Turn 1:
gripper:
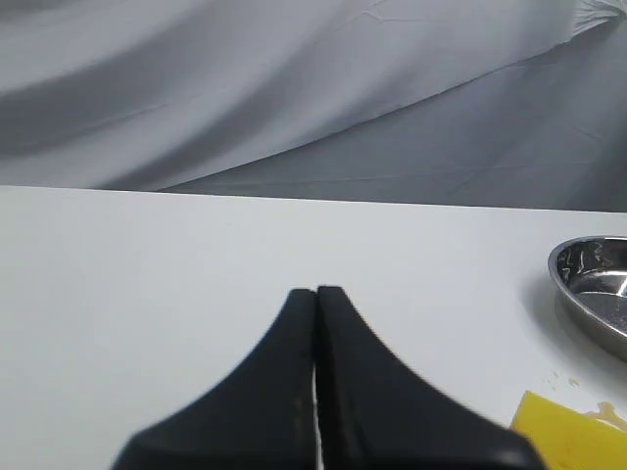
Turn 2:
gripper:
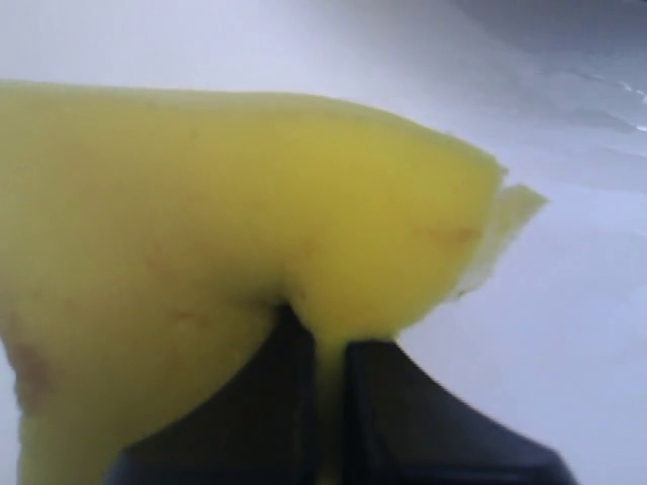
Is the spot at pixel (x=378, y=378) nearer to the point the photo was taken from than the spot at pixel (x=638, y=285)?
yes
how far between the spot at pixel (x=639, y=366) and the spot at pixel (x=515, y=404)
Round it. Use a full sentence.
The distance of the spot at pixel (x=639, y=366) from the spot at pixel (x=515, y=404) is about 0.04 meters.
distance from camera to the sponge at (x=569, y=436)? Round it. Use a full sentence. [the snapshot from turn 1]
Measured from the camera, the sponge at (x=569, y=436) is 0.27 meters away.
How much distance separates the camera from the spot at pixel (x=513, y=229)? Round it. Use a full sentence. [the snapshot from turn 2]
The depth of the spot at pixel (x=513, y=229) is 0.14 meters.
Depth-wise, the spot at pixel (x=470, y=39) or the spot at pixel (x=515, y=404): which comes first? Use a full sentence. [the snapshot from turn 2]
For the spot at pixel (x=470, y=39) versus the spot at pixel (x=515, y=404), closer to the camera is the spot at pixel (x=470, y=39).
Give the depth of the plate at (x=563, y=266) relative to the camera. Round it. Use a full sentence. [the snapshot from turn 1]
Relative to the camera, the plate at (x=563, y=266) sits at a depth of 0.51 meters.
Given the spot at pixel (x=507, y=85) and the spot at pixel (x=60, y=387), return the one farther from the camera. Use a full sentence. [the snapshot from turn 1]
From the camera's viewpoint, the farther of the spot at pixel (x=507, y=85) and the spot at pixel (x=60, y=387) is the spot at pixel (x=507, y=85).
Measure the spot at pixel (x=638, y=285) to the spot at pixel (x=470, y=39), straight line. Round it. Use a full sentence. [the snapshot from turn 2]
The direct distance between the spot at pixel (x=638, y=285) and the spot at pixel (x=470, y=39) works out to 0.08 meters.
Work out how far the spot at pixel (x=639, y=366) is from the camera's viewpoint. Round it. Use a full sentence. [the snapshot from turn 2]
The spot at pixel (x=639, y=366) appears at a camera distance of 0.15 meters.
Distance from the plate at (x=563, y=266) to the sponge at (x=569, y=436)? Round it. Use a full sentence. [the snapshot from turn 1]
A straight line from the sponge at (x=569, y=436) to the plate at (x=563, y=266) would be 0.28 meters long.
